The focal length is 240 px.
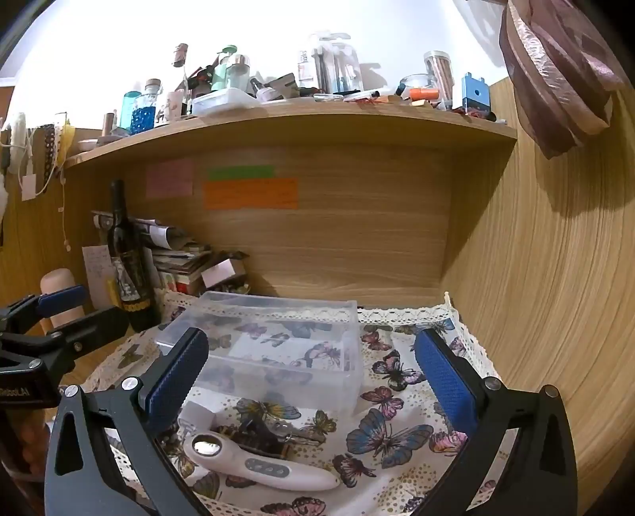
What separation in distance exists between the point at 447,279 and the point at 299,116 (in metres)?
0.415

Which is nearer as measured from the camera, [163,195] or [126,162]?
[126,162]

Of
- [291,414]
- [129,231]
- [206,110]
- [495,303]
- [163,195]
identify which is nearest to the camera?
[206,110]

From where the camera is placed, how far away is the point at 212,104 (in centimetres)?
21.0

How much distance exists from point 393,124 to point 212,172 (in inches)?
14.85

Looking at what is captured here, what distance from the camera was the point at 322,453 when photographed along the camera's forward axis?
0.647 feet

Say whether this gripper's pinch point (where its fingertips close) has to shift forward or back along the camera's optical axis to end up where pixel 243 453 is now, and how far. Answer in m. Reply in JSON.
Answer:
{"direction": "forward", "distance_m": 0.044}

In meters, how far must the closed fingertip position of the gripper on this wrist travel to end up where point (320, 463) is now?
0.175

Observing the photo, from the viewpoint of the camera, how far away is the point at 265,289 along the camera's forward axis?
54.1cm

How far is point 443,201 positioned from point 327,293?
0.320 metres

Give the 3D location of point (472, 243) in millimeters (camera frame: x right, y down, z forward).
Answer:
(274, -34, 353)

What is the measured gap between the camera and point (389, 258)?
49.4 centimetres

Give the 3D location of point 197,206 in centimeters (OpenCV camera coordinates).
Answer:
(-25.7, -12.6, 49.4)

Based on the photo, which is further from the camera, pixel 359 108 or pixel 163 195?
pixel 163 195

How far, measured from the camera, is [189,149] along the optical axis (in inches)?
15.27

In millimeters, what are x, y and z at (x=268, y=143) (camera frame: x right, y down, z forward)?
(-81, -220, 410)

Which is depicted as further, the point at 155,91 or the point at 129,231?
the point at 129,231

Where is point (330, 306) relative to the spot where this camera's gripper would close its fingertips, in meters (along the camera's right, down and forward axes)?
(0.028, 0.031, 0.248)

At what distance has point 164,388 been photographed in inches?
2.51

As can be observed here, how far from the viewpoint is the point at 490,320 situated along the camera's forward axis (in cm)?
28.3

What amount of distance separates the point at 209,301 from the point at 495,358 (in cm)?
46.5

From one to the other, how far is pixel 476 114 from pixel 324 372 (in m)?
0.346

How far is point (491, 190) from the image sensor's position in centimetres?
28.3

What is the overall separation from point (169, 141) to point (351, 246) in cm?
38.9

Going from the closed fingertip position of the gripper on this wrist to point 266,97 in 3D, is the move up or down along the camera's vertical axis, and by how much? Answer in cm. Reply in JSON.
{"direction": "up", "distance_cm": 24.5}

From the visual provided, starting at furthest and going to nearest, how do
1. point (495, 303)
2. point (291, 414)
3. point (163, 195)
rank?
point (163, 195) > point (495, 303) > point (291, 414)

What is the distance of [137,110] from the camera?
261 millimetres
